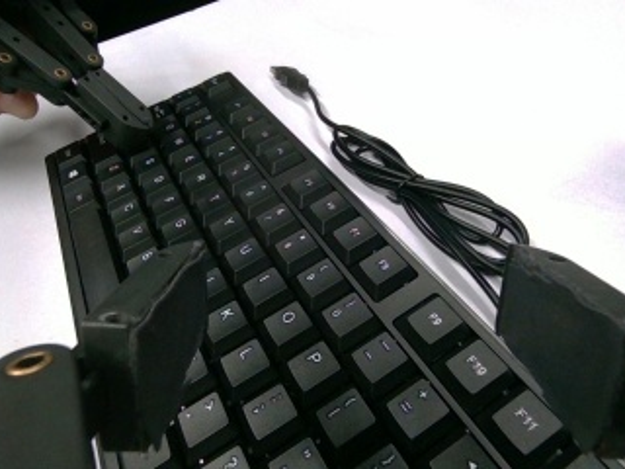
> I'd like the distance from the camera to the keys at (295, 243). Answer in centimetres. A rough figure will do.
Approximately 17 cm.
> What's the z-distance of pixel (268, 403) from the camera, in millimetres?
The camera is 132 mm from pixel (268, 403).
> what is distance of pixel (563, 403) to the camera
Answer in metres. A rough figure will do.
It's about 0.07 m away.
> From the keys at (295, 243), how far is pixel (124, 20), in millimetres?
Close to 451 mm.
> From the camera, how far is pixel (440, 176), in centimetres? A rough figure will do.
About 21 cm from the camera.
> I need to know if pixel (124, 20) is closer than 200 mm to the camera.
No.
